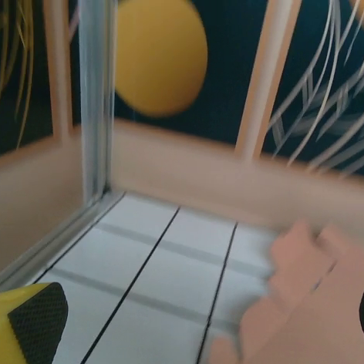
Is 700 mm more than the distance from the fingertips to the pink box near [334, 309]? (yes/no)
Yes.
